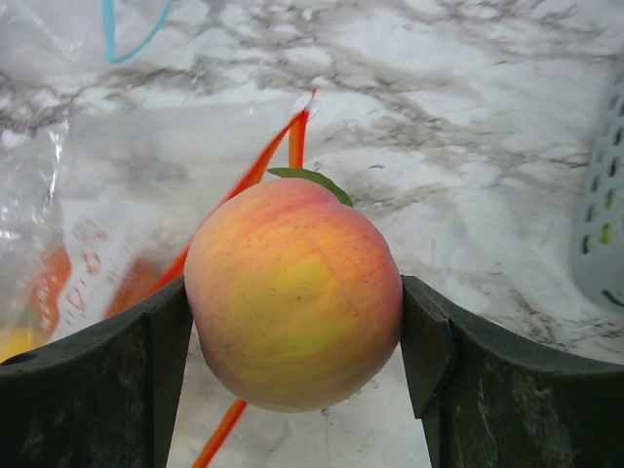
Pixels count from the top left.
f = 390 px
sensor-to-surface at (x=333, y=251) distance = 113 millimetres
distance camera to the surface at (x=460, y=366) = 84 millimetres
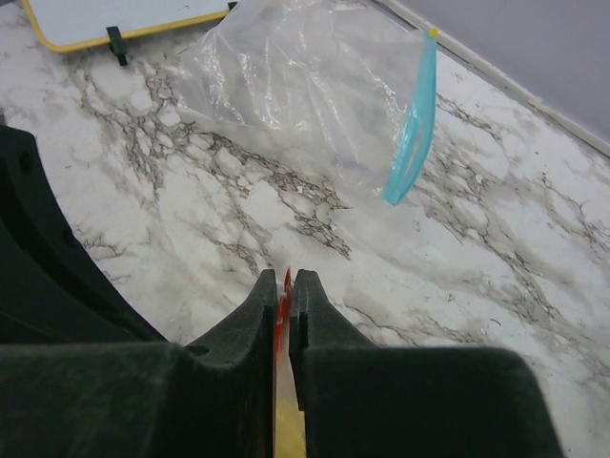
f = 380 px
sensor-to-surface at (x=142, y=115) distance = 422 millimetres
distance camera to the surface at (x=520, y=95) = 496 millimetres
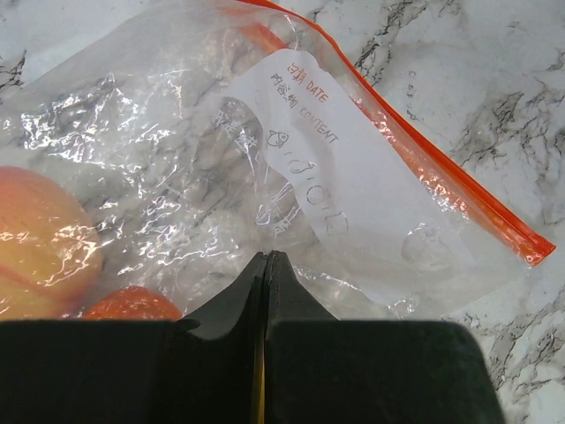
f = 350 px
sensor-to-surface at (x=222, y=86) distance = 229 millimetres
distance camera to the surface at (x=178, y=305) = 194 millimetres
